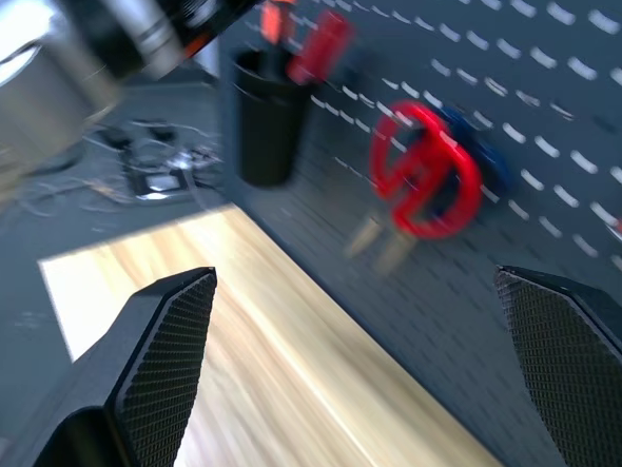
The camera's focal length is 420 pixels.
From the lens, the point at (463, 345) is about 35.9 cm away.
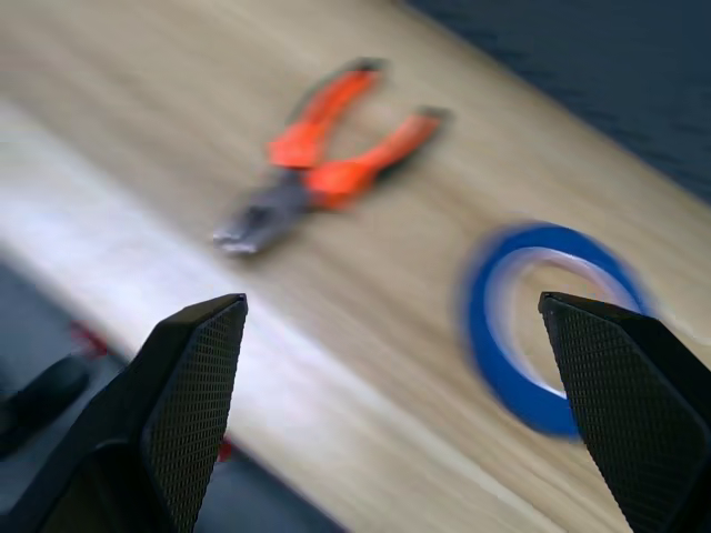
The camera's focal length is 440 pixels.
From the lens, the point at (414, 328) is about 21.3 cm away.
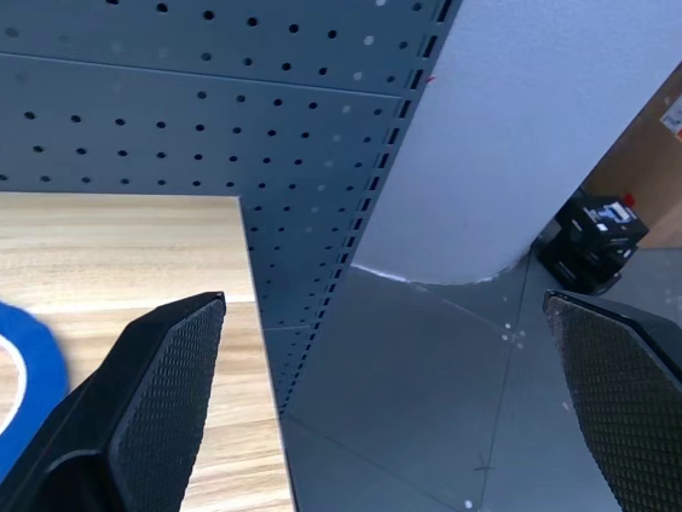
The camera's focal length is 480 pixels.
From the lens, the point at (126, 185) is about 35.3 cm away.
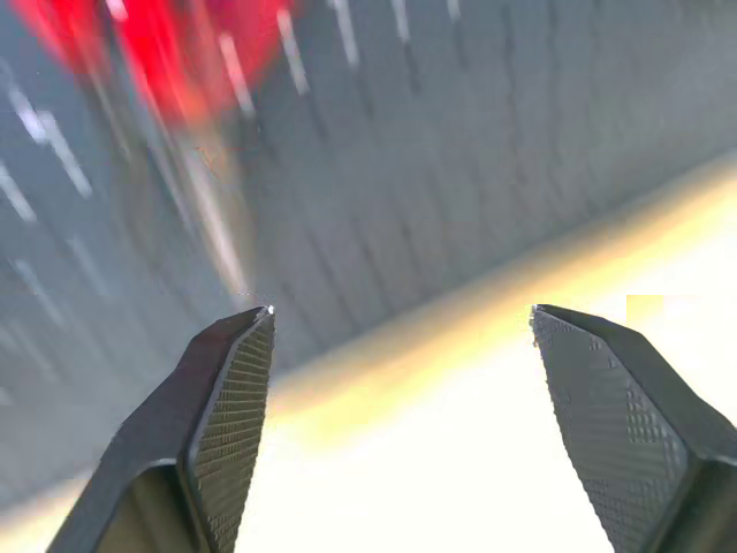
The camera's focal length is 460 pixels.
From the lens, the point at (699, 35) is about 22.7 cm away.
